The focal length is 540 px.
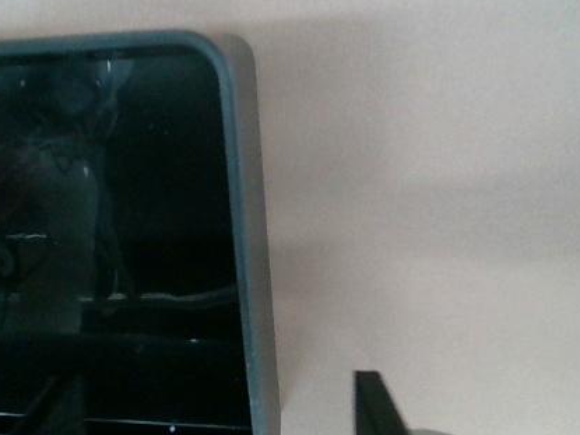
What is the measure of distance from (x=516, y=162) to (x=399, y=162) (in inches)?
2.04

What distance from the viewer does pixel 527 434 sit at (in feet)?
1.01

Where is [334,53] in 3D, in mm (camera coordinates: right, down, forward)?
(20, -72, 238)

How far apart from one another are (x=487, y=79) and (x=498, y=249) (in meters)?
0.08

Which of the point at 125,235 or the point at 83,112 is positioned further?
the point at 125,235

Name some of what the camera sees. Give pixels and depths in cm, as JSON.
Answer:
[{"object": "box wall", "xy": [245, 246], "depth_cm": 15.6}]

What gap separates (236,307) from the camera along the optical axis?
287mm

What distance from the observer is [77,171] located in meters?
0.26

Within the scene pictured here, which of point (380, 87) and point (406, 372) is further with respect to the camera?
point (406, 372)

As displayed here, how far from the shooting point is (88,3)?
23.3cm

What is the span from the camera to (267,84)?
245 mm

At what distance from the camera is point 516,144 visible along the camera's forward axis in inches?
9.70

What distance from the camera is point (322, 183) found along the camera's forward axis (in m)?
0.26

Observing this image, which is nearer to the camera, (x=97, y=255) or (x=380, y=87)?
(x=380, y=87)

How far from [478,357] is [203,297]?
148 millimetres

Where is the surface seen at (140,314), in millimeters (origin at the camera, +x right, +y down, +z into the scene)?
(-82, 53, 294)

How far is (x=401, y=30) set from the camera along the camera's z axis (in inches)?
9.11

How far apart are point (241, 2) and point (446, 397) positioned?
0.23 metres
